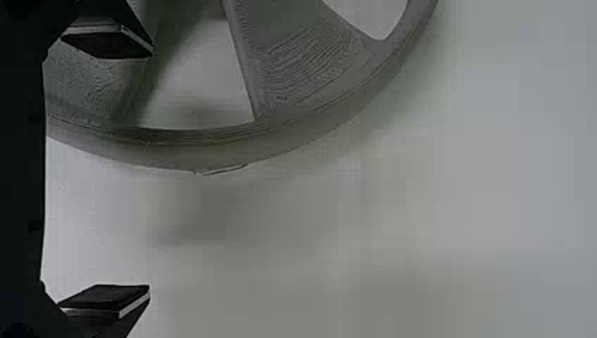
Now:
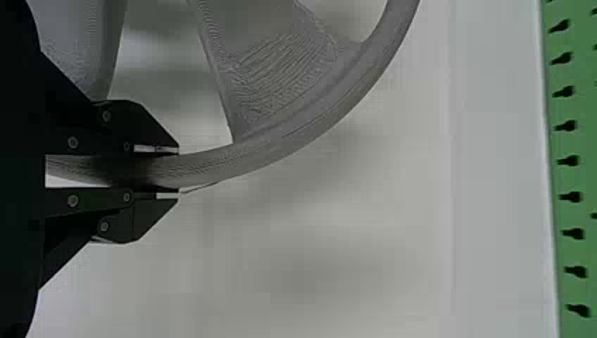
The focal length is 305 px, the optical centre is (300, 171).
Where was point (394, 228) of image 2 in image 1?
out of view
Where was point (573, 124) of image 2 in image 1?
out of view
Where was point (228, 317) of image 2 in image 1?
[402, 322]
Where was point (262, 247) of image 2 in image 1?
[439, 224]
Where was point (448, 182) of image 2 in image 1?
out of view
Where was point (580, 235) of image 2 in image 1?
out of view
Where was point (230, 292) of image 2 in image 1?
[401, 286]
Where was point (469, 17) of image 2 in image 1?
out of view
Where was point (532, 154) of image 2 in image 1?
out of view
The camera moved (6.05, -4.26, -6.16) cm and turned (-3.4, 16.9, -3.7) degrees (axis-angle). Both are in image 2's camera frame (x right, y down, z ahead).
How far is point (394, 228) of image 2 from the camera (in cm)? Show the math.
In image 1: out of view, so can't triangulate
Depth by eye ≈ 32.7 cm
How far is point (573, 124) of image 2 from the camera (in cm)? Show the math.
In image 1: out of view, so can't triangulate
Depth by eye ≈ 42.1 cm
